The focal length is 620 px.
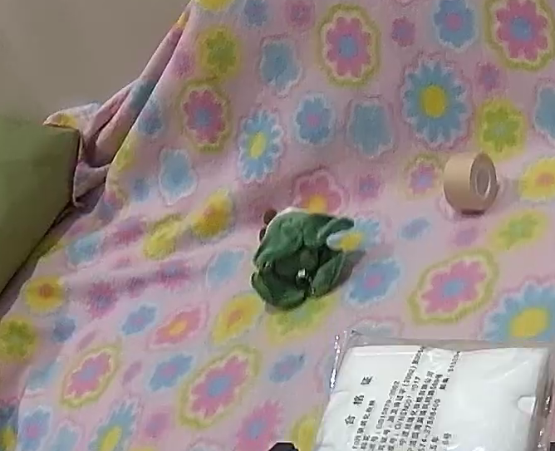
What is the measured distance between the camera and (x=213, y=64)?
650mm

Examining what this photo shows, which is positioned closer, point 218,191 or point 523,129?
point 523,129

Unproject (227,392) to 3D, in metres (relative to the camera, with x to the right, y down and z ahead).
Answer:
(-0.039, 0.120, 0.445)

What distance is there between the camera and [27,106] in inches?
32.46

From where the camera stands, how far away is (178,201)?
70.4 centimetres

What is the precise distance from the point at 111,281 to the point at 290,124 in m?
0.252

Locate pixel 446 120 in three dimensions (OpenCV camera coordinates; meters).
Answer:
(0.154, -0.100, 0.561)

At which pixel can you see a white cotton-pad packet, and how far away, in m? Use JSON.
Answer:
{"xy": [434, 439], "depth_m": 0.118}

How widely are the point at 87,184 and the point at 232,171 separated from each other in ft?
0.751

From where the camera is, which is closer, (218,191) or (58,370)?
(58,370)

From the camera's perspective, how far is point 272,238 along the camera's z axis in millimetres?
504

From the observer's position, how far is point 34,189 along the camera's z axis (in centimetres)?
71.7

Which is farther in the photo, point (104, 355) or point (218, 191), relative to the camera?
point (218, 191)

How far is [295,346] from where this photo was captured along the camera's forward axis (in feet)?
1.503

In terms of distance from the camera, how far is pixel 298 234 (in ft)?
1.634

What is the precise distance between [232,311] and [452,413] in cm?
43.2

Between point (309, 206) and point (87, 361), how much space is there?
0.269 m

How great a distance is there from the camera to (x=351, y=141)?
1.980 feet
